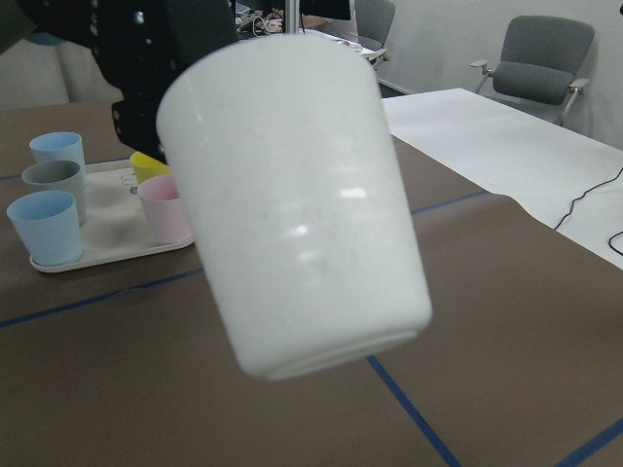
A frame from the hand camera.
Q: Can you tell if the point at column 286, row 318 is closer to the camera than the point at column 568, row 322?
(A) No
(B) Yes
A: B
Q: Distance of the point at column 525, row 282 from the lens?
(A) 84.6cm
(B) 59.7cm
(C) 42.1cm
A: B
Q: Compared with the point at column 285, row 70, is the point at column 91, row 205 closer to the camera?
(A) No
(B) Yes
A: A
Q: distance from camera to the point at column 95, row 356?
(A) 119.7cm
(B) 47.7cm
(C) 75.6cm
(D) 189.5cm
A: B
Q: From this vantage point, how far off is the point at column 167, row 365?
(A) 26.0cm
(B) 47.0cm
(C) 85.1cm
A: B
